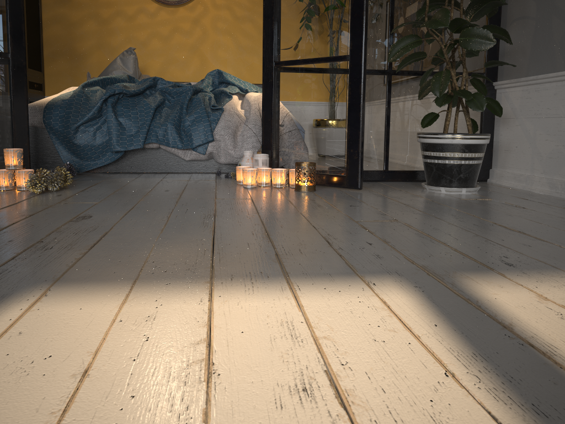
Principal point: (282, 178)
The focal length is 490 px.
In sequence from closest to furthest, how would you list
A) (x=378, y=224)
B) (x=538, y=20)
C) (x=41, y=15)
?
1. (x=378, y=224)
2. (x=538, y=20)
3. (x=41, y=15)

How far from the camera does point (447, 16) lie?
205 cm

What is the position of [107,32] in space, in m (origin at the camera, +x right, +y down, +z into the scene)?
(-1.83, -1.53, 5.10)

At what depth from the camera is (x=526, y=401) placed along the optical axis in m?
0.57

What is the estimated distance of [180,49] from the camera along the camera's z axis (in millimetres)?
5220

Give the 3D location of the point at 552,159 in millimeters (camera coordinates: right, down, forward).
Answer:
(1344, -93, 2429)

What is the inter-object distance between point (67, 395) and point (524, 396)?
0.54 metres

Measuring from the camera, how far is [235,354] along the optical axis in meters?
0.69

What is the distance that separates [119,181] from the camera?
2.73m

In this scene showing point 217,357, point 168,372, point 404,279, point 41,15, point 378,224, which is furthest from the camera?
point 41,15

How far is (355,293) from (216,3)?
4837 mm

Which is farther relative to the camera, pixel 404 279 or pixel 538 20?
pixel 538 20

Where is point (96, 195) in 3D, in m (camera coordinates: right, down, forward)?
(-0.83, 0.08, 2.18)

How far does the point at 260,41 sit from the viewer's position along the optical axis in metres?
5.32

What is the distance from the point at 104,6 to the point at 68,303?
4890mm

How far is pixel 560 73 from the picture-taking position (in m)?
2.33

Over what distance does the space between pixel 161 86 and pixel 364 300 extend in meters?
2.81

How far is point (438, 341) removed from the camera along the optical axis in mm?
736

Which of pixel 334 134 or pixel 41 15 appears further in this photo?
pixel 41 15

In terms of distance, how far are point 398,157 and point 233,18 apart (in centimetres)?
310

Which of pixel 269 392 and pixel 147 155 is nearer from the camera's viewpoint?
pixel 269 392

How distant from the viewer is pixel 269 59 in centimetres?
271

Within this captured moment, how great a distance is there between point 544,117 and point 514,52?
478mm
